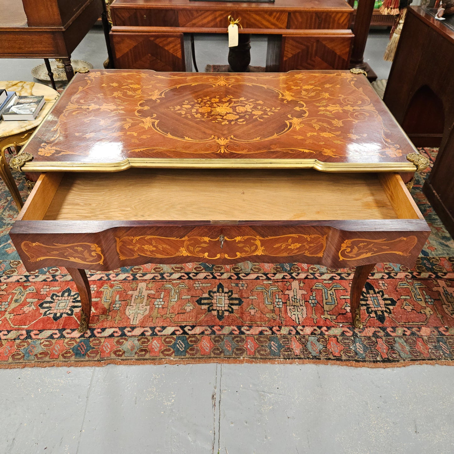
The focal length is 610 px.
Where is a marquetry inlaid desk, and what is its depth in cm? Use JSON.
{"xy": [220, 175], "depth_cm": 206.6}
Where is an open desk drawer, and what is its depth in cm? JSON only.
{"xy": [216, 220], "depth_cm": 179.1}
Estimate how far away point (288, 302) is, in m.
2.251
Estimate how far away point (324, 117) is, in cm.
215.6
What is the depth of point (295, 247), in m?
1.840
